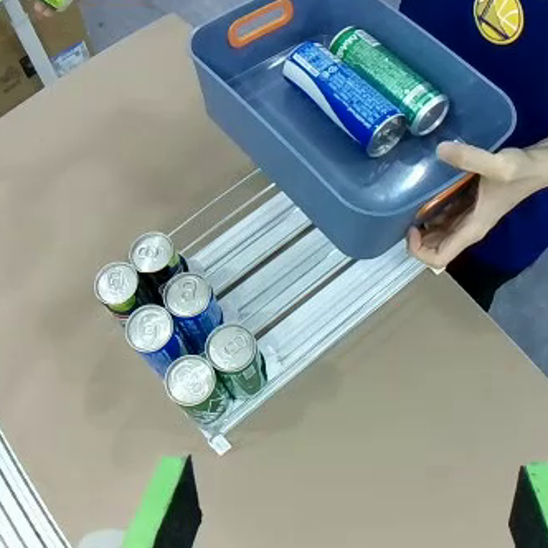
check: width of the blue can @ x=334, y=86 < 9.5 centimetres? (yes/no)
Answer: Yes.
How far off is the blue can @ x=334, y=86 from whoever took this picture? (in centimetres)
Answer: Estimated at 54.5 centimetres.
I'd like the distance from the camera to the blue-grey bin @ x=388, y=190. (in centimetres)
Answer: 56.8 centimetres, roughly.
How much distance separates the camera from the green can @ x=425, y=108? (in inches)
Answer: Estimated at 21.3 inches.
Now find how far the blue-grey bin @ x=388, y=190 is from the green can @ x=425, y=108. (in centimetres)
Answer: Close to 8.7 centimetres.
